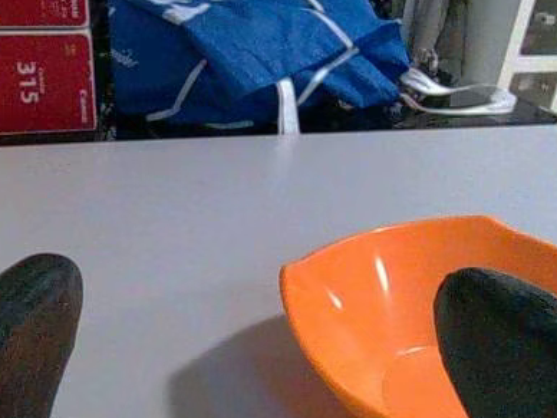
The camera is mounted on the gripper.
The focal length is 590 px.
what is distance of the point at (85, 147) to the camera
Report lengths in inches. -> 22.7in
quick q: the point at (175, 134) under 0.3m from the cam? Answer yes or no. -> no
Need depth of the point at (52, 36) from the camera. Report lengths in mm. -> 587mm
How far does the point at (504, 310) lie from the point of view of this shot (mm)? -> 84mm
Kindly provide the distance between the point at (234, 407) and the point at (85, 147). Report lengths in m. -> 0.373m
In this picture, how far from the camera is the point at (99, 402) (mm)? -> 277mm
